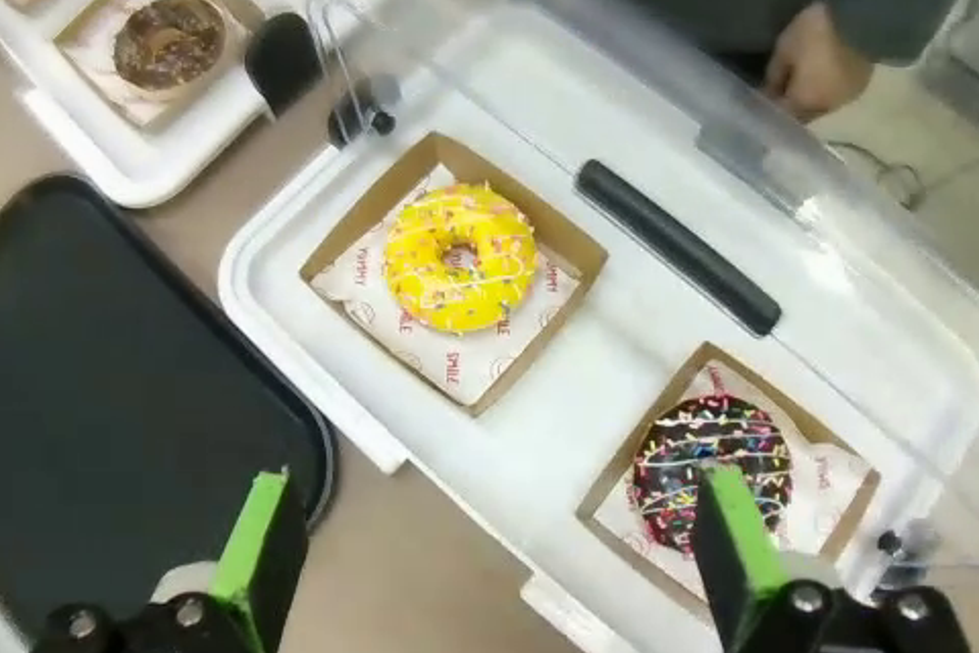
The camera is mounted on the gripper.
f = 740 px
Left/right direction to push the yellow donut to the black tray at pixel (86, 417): left.
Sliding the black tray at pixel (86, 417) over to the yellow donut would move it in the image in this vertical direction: up.
